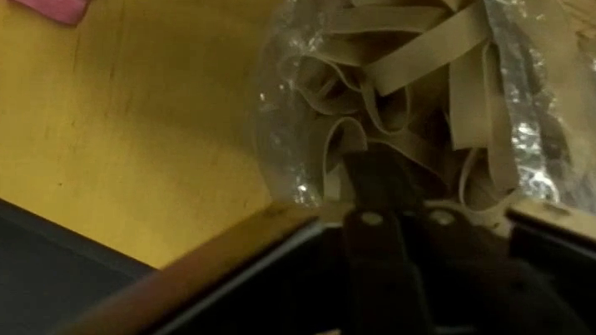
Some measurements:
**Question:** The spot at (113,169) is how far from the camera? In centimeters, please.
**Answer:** 47.8 cm

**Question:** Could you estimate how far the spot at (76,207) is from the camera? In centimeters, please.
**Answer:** 51.0 cm

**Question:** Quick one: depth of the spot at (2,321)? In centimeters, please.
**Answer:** 52.4 cm

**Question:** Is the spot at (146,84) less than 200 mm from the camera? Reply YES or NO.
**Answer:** NO

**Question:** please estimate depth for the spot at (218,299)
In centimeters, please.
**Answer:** 10.1 cm

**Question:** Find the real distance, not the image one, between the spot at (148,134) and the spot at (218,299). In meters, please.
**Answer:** 0.369 m

